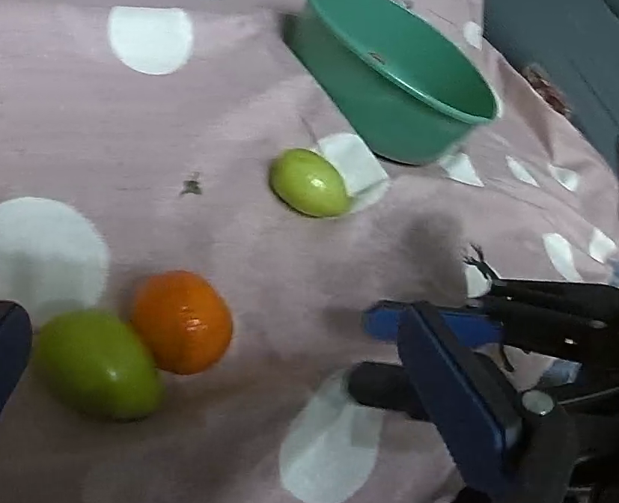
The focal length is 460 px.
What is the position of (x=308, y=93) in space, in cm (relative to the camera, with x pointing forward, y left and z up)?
(32.8, -0.1, 11.7)

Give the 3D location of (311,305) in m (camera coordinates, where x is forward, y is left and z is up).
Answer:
(0.246, -0.002, -0.029)

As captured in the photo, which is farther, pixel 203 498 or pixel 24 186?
pixel 24 186

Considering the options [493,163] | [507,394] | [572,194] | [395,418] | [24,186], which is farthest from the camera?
[572,194]

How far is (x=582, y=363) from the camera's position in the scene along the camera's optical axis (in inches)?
6.98

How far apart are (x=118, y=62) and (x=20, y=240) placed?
155 millimetres

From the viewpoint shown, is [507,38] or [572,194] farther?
[507,38]

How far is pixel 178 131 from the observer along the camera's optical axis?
0.271m

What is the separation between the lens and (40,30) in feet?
0.762

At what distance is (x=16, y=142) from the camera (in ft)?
0.669

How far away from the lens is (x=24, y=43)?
22.4 centimetres

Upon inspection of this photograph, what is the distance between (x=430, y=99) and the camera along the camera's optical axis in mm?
305

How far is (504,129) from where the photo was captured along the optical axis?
0.654 metres

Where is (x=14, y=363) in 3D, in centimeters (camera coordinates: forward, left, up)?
(8.8, 6.6, -2.9)

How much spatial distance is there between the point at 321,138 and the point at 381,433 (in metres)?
0.196

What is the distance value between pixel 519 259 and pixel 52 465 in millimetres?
402

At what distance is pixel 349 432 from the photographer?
0.207 m

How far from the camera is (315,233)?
0.280 metres

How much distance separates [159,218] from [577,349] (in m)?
0.218

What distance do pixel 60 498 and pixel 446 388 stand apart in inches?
4.66

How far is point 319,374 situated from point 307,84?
0.739ft

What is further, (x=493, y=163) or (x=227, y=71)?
(x=493, y=163)

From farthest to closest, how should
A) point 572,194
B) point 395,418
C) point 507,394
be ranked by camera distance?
point 572,194, point 395,418, point 507,394
